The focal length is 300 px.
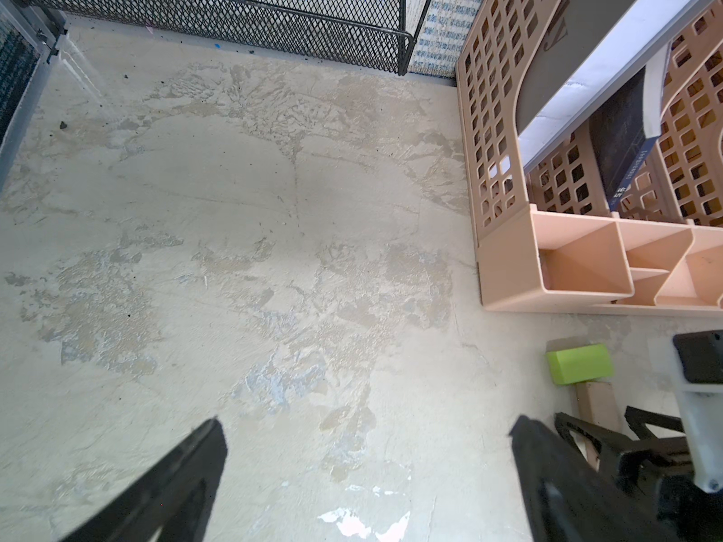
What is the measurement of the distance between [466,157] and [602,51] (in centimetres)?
16.4

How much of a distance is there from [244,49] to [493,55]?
280 mm

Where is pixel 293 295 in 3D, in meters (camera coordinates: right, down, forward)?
(-0.062, 0.021, 0.288)

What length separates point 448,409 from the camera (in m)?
0.28

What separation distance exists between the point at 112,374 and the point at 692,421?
1.343 ft

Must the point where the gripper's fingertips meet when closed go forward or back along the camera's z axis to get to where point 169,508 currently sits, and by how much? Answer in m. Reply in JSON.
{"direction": "back", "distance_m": 0.023}

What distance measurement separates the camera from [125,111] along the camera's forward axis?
0.32 meters

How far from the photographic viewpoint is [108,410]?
9.75 inches

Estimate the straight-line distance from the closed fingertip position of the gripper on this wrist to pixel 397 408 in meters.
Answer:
0.19

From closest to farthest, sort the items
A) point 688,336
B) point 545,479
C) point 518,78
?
point 545,479, point 688,336, point 518,78

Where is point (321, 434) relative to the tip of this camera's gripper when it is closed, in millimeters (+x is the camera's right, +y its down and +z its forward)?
(-38, 80, 164)

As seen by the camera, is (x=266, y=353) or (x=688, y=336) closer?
(x=688, y=336)

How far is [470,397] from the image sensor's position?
11.08 inches

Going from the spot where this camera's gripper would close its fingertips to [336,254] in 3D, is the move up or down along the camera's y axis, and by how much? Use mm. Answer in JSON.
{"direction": "up", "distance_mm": 64}

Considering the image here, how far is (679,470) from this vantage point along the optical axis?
18.5 centimetres

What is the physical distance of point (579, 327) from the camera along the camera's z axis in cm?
31.4

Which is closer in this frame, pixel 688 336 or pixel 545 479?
pixel 545 479

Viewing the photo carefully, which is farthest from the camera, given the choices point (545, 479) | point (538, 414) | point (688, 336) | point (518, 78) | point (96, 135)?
point (96, 135)

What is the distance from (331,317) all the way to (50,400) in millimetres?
218

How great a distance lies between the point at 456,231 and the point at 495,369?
0.14 metres

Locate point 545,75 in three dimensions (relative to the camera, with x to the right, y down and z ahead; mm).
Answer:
(147, -146, 230)

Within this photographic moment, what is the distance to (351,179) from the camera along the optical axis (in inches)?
12.93

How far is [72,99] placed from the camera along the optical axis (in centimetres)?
31.4

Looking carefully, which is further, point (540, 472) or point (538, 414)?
point (538, 414)

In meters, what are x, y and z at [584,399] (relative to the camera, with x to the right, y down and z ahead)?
(0.219, 0.118, 0.287)

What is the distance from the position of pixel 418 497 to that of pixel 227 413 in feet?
0.56

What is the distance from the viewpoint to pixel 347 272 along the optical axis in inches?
11.82
